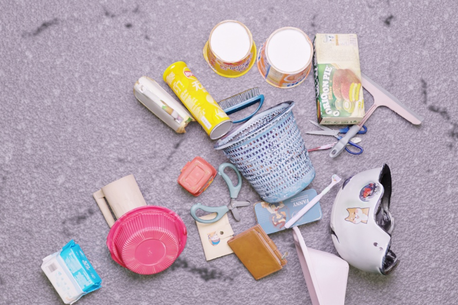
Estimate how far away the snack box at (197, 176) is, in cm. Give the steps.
Opposite edges: (208, 162), (185, 189)
Real span parallel to the image plane ≈ 9.0 cm
Apparent span = sqrt((208 - 185)^2 + (189 - 162)^2) = 35 px
Focal length ≈ 450 px
Distance from the camera = focal length * real span / apparent span = 450 * 9.0 / 35 = 115.7 cm
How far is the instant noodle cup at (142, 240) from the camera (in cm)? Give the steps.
Opposite edges: (106, 238), (187, 238)
Real span parallel to the image plane ≈ 19.6 cm
Apparent span = 187 - 106 = 81 px
Distance from the camera = focal length * real span / apparent span = 450 * 19.6 / 81 = 108.9 cm
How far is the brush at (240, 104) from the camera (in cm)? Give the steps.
Opposite edges: (225, 112), (264, 96)
Real span parallel to the image plane ≈ 11.1 cm
Apparent span = sqrt((264 - 225)^2 + (112 - 96)^2) = 42 px
Distance from the camera = focal length * real span / apparent span = 450 * 11.1 / 42 = 118.9 cm
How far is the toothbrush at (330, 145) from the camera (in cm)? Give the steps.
Opposite edges: (308, 149), (362, 149)
Real span parallel to the image plane ≈ 14.7 cm
Apparent span = 362 - 308 = 54 px
Distance from the camera = focal length * real span / apparent span = 450 * 14.7 / 54 = 122.5 cm
